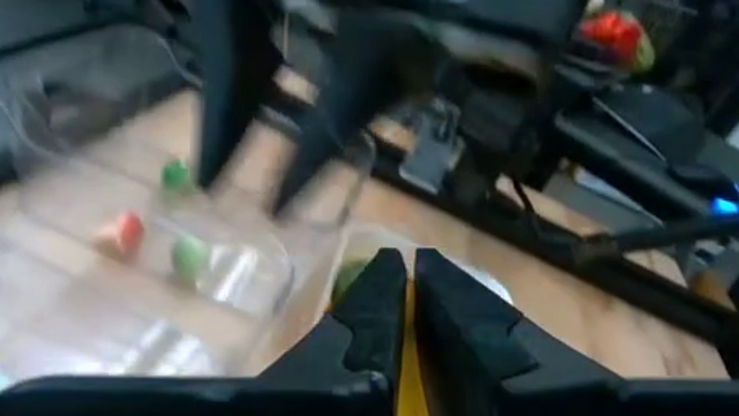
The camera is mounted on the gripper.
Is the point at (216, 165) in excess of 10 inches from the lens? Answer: No.
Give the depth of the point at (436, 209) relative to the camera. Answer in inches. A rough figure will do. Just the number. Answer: 25
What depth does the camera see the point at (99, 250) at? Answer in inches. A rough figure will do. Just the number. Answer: 15
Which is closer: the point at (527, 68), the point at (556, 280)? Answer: point at (527, 68)
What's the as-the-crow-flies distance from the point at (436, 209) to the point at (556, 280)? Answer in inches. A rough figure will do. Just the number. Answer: 6
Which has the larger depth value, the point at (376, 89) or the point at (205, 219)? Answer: point at (205, 219)
